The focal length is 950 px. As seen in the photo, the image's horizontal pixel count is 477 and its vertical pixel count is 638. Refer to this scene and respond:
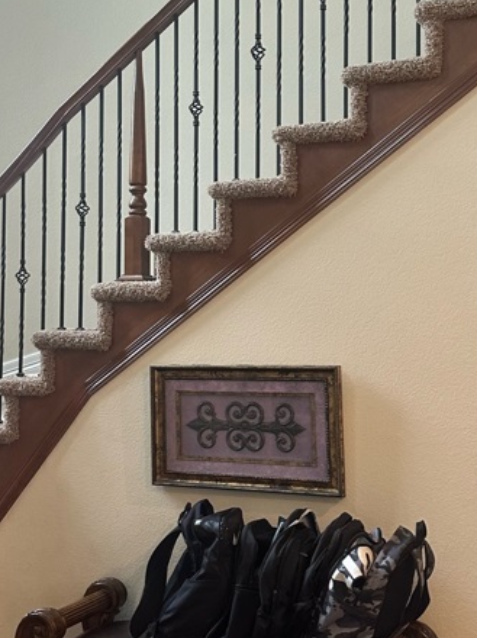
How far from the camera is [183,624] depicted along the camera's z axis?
9.53 ft

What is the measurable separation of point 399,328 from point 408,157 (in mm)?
559

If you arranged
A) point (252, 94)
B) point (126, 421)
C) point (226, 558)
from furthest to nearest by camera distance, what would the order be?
point (252, 94) > point (126, 421) > point (226, 558)

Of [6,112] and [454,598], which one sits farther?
[6,112]

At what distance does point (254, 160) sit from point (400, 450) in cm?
194

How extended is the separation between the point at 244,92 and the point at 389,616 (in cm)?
266

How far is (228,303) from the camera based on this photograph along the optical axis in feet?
10.9

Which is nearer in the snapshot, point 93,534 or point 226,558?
point 226,558

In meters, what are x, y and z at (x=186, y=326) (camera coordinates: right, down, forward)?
(-0.19, 0.03, 3.38)

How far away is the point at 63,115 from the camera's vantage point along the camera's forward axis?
3.48 meters

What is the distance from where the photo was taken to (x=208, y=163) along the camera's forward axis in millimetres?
4590

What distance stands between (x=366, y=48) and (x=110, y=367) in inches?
79.5

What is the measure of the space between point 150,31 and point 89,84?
301 mm

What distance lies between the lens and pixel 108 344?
346cm

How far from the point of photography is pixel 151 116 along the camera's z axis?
471 centimetres

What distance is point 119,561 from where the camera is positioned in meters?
3.46

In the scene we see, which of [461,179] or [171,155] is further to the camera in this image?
[171,155]

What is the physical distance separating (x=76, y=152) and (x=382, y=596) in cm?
293

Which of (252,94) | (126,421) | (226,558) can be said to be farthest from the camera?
(252,94)

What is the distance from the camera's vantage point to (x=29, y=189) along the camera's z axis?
4.73m

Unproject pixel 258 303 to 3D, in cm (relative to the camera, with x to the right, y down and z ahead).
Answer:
(7, -6, 328)

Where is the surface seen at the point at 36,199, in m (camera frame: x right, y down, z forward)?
(-1.02, -0.61, 4.74)

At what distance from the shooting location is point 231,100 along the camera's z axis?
4.51m
